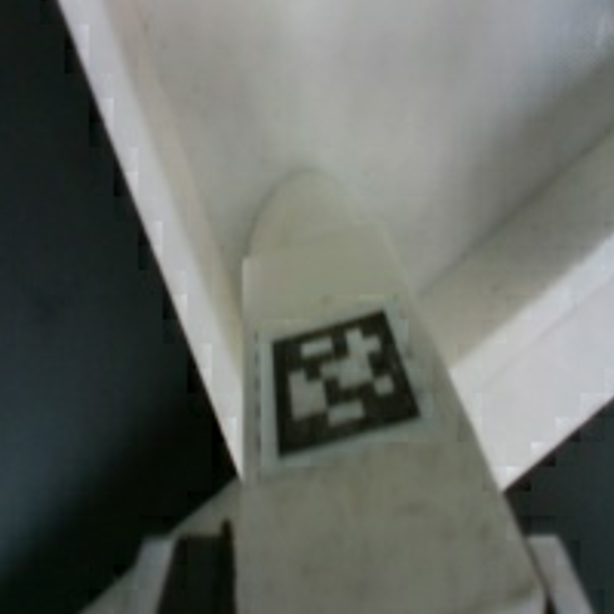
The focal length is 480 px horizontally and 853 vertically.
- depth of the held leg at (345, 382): 0.07 m
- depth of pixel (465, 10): 0.12 m
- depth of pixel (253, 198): 0.13 m
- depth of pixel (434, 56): 0.13 m
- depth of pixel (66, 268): 0.13 m
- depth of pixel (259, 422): 0.07 m
